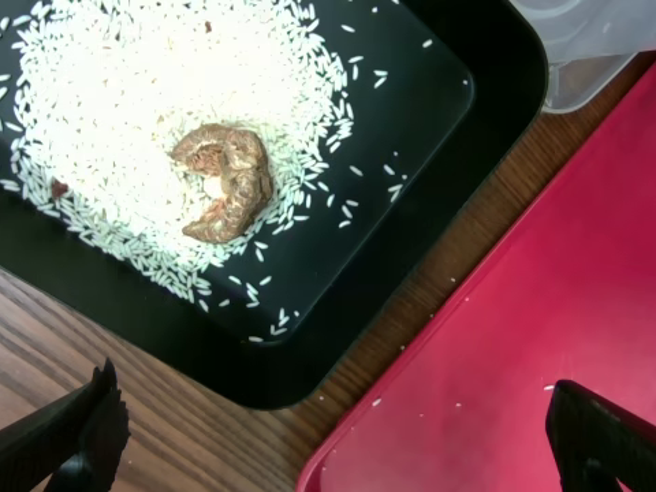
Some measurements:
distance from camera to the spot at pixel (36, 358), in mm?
209 mm
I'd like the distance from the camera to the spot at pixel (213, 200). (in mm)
195 mm
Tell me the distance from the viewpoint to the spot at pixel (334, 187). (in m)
0.206 m
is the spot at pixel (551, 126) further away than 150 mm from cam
Yes
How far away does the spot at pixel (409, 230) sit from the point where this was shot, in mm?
198 mm
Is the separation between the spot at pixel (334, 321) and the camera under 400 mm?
Yes
